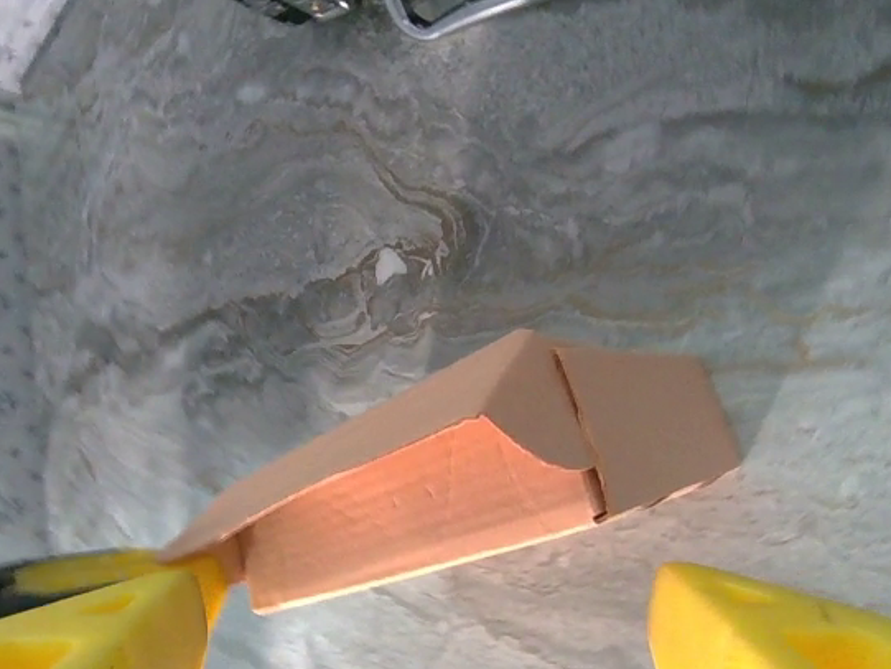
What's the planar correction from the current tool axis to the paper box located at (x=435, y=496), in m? right by 0.003; down by 0.036
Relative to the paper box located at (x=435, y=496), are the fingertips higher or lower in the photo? lower
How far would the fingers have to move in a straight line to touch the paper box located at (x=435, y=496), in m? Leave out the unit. 0.080
